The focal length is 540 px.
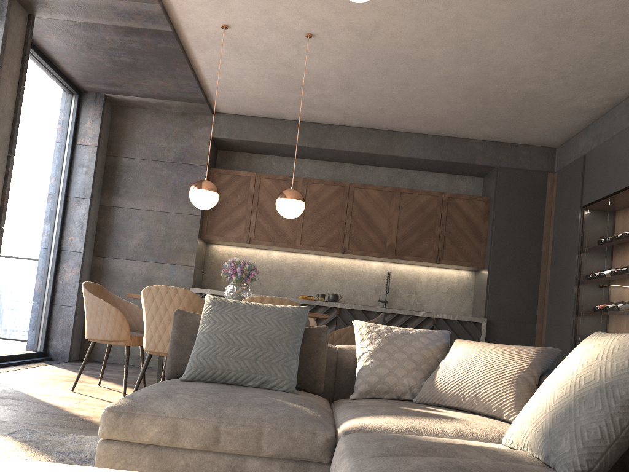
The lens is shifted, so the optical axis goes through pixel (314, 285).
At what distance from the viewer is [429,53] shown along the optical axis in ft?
15.0

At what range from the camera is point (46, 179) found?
18.4ft

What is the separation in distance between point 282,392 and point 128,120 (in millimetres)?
5142

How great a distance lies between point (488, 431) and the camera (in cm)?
201

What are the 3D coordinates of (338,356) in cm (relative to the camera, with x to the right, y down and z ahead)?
(12, 36, 278)

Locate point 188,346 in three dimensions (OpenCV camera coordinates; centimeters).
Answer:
(-62, 30, 265)

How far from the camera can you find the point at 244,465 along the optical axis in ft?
6.25

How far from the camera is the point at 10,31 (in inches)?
169

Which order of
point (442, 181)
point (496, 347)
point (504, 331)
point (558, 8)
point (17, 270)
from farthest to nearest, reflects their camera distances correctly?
point (442, 181)
point (504, 331)
point (17, 270)
point (558, 8)
point (496, 347)

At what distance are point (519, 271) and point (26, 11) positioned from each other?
18.1ft

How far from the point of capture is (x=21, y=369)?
4948mm

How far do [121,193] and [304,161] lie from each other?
88.7 inches

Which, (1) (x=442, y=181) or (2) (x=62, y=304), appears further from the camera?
(1) (x=442, y=181)

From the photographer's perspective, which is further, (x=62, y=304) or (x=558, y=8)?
(x=62, y=304)

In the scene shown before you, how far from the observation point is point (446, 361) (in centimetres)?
251

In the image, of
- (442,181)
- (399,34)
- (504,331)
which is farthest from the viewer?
(442,181)

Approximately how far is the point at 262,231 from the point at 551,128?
3406 mm

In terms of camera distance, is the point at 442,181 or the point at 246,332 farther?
the point at 442,181

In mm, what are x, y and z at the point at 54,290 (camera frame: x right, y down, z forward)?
(-2848, 51, 5938)

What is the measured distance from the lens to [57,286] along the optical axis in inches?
234

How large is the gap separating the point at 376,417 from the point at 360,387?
0.46 m

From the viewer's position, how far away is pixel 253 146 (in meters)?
6.61

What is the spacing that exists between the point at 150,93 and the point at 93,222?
159cm
